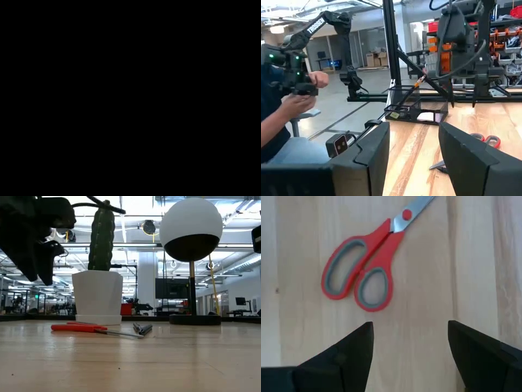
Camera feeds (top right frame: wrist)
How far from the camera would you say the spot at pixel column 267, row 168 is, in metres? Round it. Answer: Approximately 0.04 metres.
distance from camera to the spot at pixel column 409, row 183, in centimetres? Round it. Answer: Approximately 33 centimetres.
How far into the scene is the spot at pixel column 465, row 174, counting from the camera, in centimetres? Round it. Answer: Approximately 7 centimetres.
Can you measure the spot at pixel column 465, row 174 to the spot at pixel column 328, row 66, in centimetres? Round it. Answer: Approximately 513 centimetres.
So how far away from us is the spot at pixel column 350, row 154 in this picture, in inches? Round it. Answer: Approximately 3 inches.
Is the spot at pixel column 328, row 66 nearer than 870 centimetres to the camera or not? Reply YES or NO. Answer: YES.
